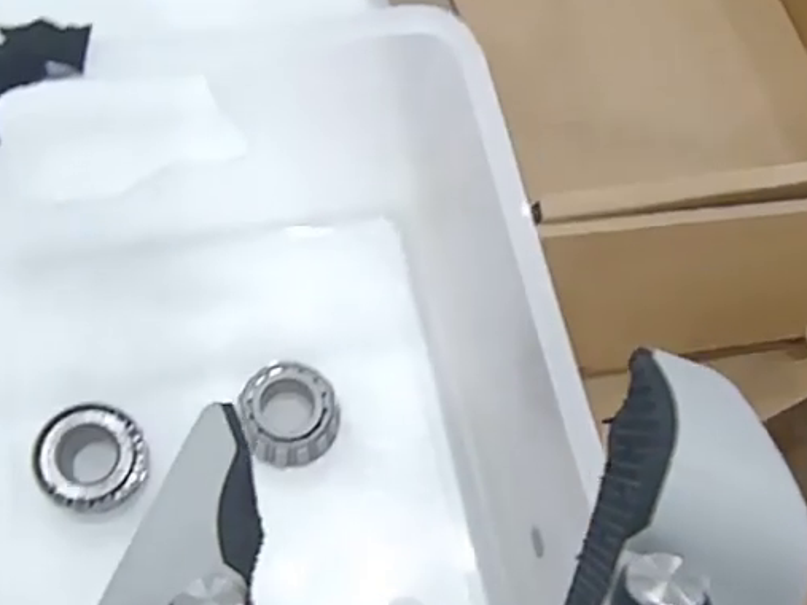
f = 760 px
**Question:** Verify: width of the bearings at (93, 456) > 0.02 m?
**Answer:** Yep.

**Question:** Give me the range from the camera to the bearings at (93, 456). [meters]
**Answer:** Approx. 0.269 m.

